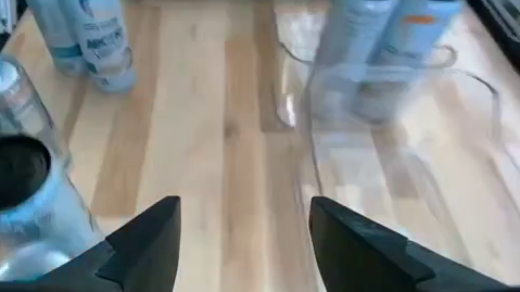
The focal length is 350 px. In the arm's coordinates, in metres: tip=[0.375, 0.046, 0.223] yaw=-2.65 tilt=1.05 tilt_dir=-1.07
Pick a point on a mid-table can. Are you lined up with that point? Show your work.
Mid-table can: at (17, 198)
Spot straight below the gripper: below the picture
Gap right in the picture ≈ -0.117 m
Gap up in the picture ≈ 0.047 m
Picture right, in the arm's axes = (cos(yaw), sin(yaw)) = (cos(-2.65), sin(-2.65)) = (-0.882, -0.472)
Picture up, in the arm's axes = (-sin(yaw), cos(yaw)) = (0.472, -0.882)
Move = gap right · picture right + gap up · picture up = -0.117 · (-0.882, -0.472) + 0.047 · (0.472, -0.882) = (0.125, 0.014) m
Target = tip + move = (0.375, 0.046) + (0.125, 0.014) = (0.500, 0.060) m
Distance to move = √(0.125² + 0.014²) = 0.126 m
Lined up (within 0.02 m)? 0.126 ≥ 0.02, so no
